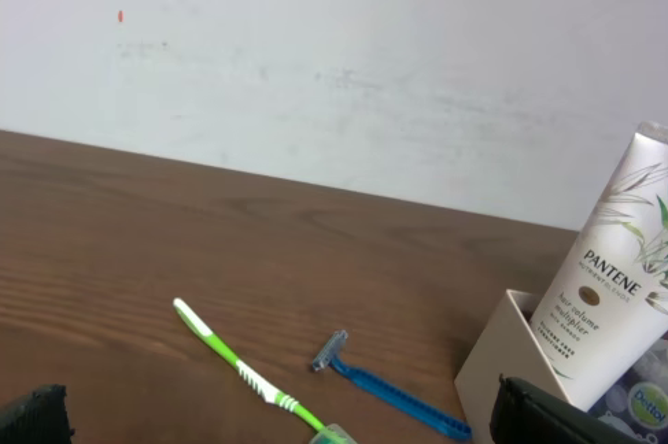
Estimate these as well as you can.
- If the blue razor seen at [408, 403] were moved slightly rightward in the frame, would it get farther from the white tube seen at [630, 281] in the image?
= no
- Exchanging the blue razor seen at [408, 403] with the white tube seen at [630, 281], does the blue razor seen at [408, 403] travel toward the image's left or right side?
= right
